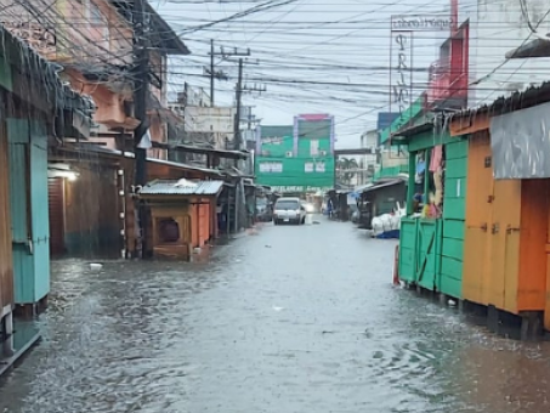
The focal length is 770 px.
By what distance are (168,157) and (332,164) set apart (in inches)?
1579

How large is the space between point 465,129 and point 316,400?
6.00 meters

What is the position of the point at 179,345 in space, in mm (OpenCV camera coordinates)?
(-1132, 1639, 8974)

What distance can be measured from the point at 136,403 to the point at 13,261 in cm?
415

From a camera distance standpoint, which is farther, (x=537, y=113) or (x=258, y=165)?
(x=258, y=165)

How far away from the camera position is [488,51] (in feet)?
84.8

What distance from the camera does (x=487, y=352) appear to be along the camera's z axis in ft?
29.3

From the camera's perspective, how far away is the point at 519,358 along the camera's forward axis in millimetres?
8584

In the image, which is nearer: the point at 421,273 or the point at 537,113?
the point at 537,113

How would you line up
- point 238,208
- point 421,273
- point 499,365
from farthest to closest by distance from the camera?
point 238,208
point 421,273
point 499,365

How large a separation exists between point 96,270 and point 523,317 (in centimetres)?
1055

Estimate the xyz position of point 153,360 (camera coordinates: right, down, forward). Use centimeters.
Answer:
(-131, 165, 816)

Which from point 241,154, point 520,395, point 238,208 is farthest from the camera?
point 238,208

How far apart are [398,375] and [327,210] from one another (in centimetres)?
6677

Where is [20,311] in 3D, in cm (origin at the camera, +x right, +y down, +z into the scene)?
(-350, 144, 1043)

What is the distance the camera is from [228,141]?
5147 cm

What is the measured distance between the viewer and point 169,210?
68.7 feet

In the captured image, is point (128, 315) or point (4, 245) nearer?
point (4, 245)

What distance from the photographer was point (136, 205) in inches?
827

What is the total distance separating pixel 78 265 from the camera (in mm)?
18692

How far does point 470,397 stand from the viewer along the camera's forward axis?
269 inches

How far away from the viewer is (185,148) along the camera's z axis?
93.7ft

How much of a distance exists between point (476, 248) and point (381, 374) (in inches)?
165
